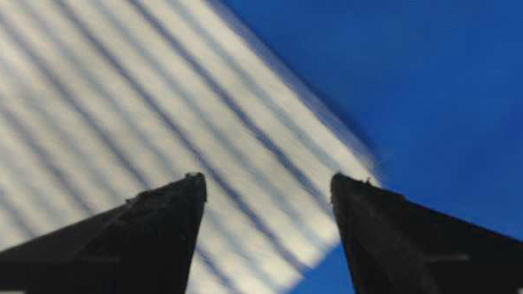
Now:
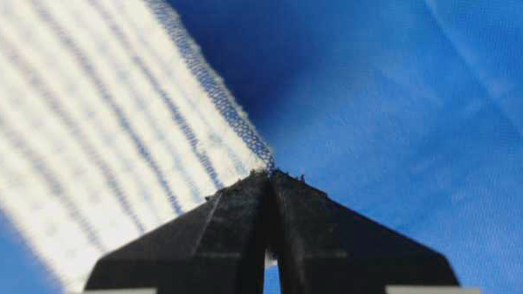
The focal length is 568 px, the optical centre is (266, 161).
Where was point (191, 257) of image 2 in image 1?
on the gripper
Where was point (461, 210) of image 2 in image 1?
out of view
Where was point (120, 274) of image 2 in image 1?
on the gripper
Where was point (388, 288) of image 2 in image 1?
on the gripper
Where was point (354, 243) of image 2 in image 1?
on the gripper
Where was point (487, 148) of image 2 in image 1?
hidden
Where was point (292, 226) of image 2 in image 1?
on the gripper
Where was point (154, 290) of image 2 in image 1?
on the gripper
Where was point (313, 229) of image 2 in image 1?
on the gripper
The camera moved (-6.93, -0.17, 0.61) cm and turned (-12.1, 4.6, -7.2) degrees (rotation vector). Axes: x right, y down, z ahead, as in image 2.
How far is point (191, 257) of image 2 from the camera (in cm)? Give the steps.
Match in image 1: it moves with the camera, so can't triangulate
Depth by eye ≈ 8.9 cm
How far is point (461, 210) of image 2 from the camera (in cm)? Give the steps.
Match in image 1: out of view, so can't triangulate
Depth by eye ≈ 25.2 cm
